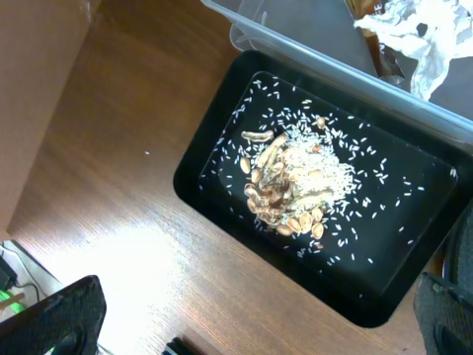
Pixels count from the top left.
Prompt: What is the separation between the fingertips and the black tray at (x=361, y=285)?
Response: 27.8 cm.

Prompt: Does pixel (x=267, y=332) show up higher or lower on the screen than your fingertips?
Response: Lower.

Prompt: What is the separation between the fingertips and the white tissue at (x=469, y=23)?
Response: 30.8 cm.

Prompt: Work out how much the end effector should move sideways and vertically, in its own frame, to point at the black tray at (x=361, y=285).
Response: Right: 10.6 cm; down: 17.9 cm.

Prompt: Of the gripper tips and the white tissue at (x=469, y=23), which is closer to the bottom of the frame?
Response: The gripper tips.

